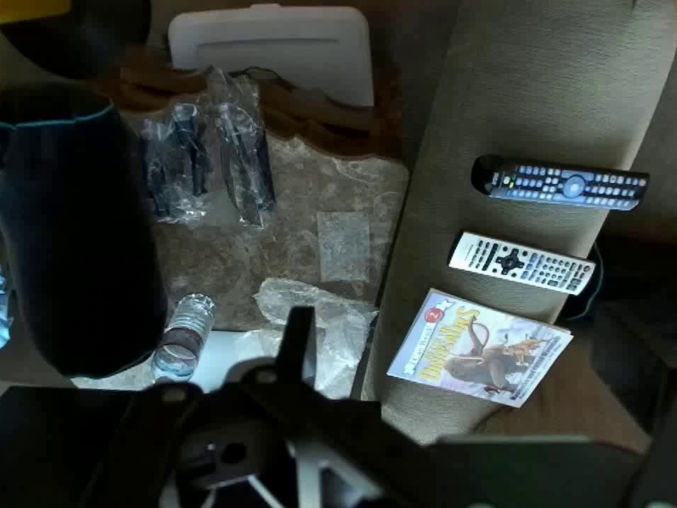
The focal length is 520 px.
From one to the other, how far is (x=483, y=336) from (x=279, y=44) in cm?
76.5

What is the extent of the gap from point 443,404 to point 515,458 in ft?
2.400

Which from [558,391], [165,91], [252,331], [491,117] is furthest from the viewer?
[252,331]

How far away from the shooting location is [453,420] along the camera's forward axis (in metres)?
0.799

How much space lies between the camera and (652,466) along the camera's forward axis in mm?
76

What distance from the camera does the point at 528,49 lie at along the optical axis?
553 millimetres

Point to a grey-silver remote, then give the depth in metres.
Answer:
(520, 262), 0.645 metres

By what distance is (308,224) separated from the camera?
2.661ft

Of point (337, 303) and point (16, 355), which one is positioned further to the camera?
point (16, 355)

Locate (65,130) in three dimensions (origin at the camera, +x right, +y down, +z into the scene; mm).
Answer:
(-322, -146, 628)

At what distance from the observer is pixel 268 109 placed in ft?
2.610

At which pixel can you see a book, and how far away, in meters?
(479,349), 0.730 meters

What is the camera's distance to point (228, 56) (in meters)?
1.132

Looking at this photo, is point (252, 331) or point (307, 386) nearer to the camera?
point (307, 386)

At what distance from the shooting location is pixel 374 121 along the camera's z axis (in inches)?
35.92

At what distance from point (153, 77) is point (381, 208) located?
398 mm

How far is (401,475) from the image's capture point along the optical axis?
0.256ft

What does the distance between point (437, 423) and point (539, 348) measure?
0.200 m

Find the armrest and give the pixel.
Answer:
(540,92)

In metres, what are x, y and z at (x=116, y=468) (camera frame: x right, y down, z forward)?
(-0.038, 0.036, 0.089)

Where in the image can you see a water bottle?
[185, 339]

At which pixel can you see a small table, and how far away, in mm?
[293, 183], 777 mm
